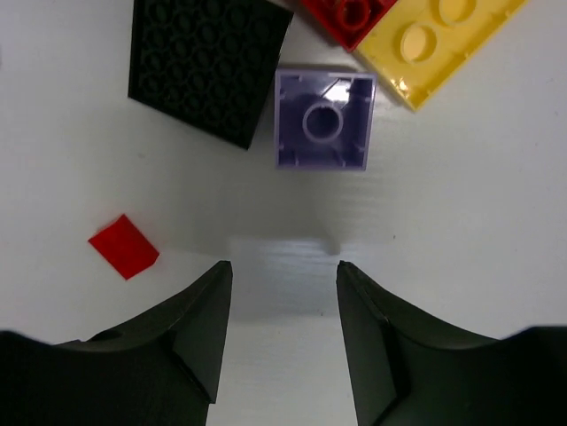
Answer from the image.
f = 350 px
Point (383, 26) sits 0.114 metres from the camera.
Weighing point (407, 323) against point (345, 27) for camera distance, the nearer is point (407, 323).
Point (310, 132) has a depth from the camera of 0.121 metres.
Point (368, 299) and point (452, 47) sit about 0.089 metres from each other.
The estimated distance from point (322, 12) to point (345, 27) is 0.008 metres.
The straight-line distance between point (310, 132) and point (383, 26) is 0.042 metres.
